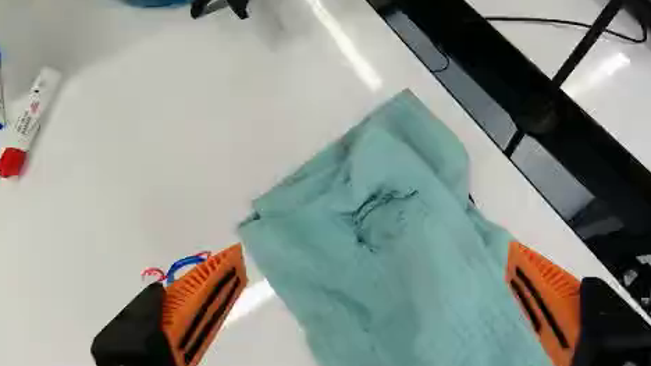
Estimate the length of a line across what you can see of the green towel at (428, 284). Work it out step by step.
Physical size ≈ 18.1 cm
Opposite edges: (312, 351), (510, 238)
Apparent size = √((510 − 312)² + (351 − 238)²) = 228 px
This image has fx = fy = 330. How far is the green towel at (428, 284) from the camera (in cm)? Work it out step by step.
Distance = focal length × physical size / apparent size = 330 × 18.1 / 228 = 26.2 cm
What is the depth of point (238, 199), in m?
0.307
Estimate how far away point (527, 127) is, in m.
0.338
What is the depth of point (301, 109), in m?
0.336
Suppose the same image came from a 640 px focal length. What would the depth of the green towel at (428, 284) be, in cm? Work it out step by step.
Distance = focal length × physical size / apparent size = 640 × 18.1 / 228 = 50.8 cm
